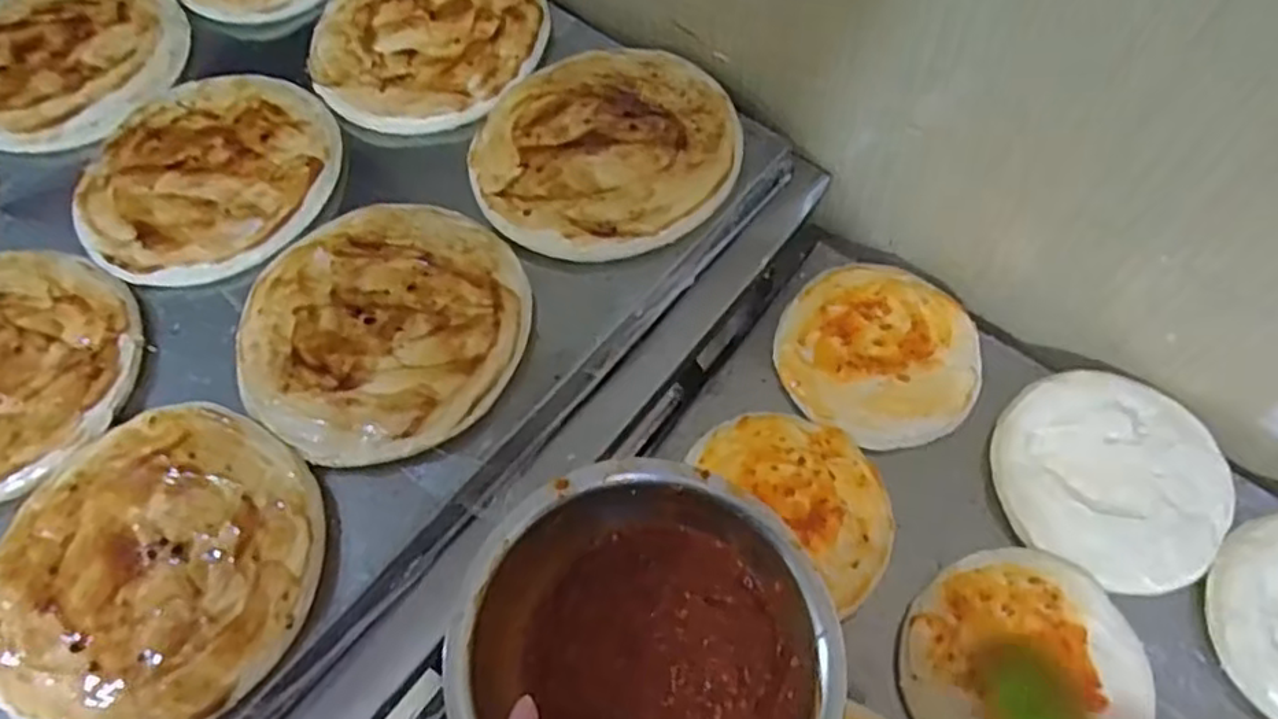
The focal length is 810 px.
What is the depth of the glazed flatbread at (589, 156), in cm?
61.8
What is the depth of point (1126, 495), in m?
0.555
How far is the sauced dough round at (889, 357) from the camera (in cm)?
61.4
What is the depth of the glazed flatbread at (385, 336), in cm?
56.1
